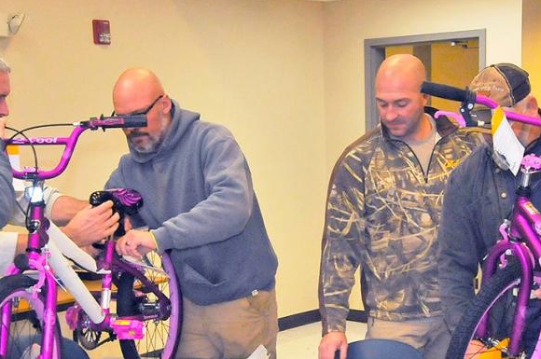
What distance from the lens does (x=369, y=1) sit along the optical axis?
6824 mm

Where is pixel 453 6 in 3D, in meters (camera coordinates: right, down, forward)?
(1.28, -1.19, 6.41)

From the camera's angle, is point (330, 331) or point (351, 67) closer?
point (330, 331)

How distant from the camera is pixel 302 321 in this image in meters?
7.03

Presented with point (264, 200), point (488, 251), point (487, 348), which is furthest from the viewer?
point (264, 200)

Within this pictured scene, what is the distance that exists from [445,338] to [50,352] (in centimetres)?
135

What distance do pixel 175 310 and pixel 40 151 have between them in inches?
101

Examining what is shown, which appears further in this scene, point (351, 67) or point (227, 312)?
point (351, 67)

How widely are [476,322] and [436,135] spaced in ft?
3.83

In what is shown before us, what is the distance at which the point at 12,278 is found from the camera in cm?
232

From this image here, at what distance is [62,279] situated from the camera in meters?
2.53

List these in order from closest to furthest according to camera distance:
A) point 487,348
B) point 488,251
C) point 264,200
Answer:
1. point 487,348
2. point 488,251
3. point 264,200

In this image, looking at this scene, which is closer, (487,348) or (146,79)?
(487,348)

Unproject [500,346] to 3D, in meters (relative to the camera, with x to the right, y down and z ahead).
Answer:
(0.59, 0.43, 2.30)

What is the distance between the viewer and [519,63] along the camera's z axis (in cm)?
608

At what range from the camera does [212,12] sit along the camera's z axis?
20.6 feet

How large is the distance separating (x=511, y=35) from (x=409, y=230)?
3421 mm

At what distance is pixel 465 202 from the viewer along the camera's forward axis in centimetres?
274

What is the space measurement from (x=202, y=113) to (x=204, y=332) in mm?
3192

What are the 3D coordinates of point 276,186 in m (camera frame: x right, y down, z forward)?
(0.05, 0.05, 6.79)

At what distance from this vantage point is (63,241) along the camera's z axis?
105 inches

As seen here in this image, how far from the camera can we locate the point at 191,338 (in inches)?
126

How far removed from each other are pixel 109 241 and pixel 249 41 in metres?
3.89
